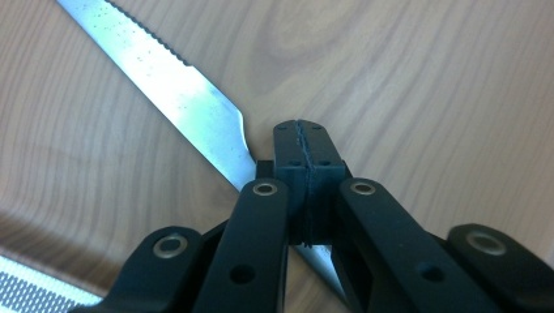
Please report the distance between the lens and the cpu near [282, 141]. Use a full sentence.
This photo doesn't show any cpu.

